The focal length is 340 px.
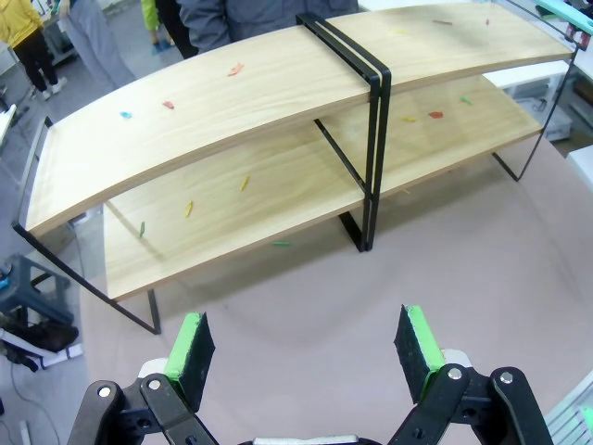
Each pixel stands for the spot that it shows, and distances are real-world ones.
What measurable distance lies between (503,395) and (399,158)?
1.504 ft

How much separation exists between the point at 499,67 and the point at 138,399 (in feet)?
1.576

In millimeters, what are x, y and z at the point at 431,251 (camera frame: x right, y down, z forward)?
(248, 45, 585)

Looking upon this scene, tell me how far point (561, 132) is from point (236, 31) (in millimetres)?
1962

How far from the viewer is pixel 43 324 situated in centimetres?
128.3

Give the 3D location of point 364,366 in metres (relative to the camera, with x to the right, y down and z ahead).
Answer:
(0.108, 0.220, 0.495)

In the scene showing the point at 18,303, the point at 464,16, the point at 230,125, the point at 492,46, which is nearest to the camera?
the point at 230,125

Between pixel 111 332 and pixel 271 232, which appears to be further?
pixel 111 332

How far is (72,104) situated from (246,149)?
306.9 centimetres

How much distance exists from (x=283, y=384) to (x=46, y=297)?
5.369 feet

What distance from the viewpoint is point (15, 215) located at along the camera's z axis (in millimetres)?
270

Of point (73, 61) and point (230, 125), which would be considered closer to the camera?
point (230, 125)

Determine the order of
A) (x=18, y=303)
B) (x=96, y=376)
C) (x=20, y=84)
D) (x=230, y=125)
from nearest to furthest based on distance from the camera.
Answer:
(x=230, y=125), (x=96, y=376), (x=18, y=303), (x=20, y=84)

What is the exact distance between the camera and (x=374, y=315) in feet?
1.762

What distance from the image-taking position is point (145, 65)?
2.726 metres

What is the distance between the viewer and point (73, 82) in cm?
285.5

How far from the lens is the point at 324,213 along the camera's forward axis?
46.2 centimetres

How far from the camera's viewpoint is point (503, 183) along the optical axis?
0.642 m

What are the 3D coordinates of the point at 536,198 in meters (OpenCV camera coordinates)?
(0.534, -0.063, 0.612)

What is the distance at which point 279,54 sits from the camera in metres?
0.379

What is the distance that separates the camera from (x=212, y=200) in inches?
19.78

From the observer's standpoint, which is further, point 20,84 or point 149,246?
point 20,84

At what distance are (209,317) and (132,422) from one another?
0.503 metres
